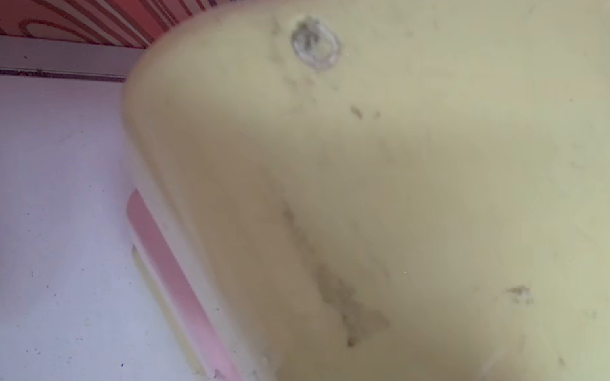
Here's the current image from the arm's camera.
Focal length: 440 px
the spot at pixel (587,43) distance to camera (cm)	12.2
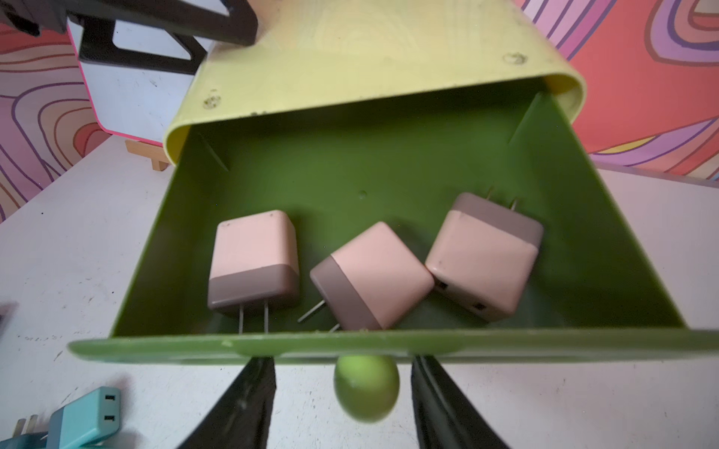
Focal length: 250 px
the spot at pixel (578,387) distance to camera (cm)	22.4
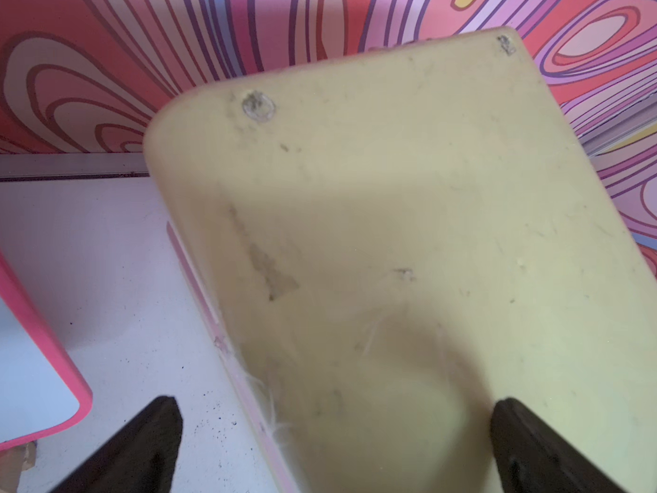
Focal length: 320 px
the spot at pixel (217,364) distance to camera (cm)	27.9
